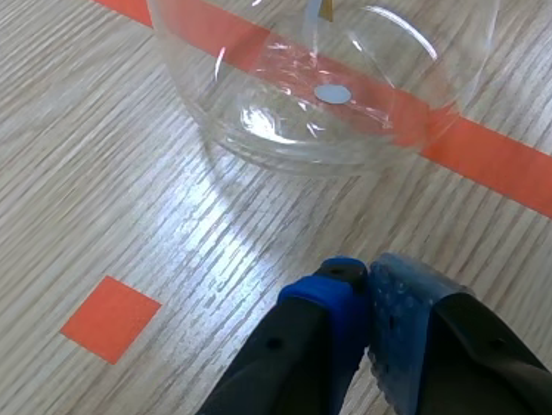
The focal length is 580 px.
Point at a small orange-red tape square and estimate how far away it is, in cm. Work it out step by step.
Location: (112, 316)
Opposite edges: (87, 347), (133, 289)
Apparent size = √((133 - 87)² + (347 - 289)²) = 74 px
Actual size ≈ 1.9 cm
Distance = focal length × actual size / apparent size = 580 × 1.9 / 74 = 14.9 cm
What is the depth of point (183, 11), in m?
0.215
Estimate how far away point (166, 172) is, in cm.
18.0
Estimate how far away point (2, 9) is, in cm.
22.4
